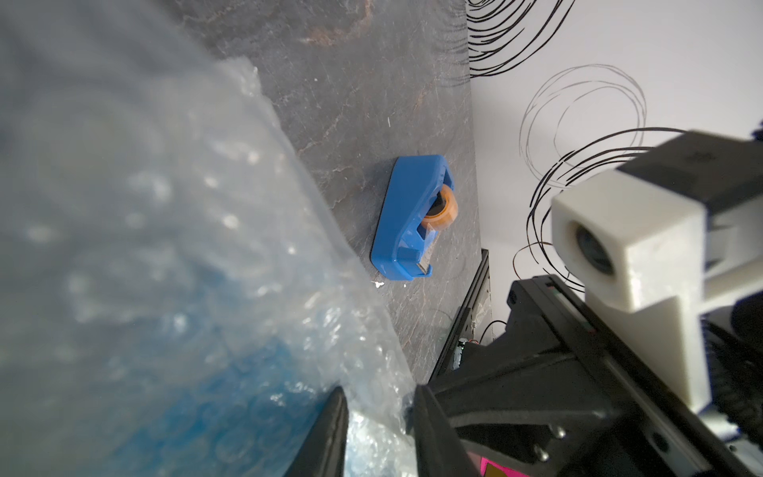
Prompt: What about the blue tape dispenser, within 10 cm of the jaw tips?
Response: no

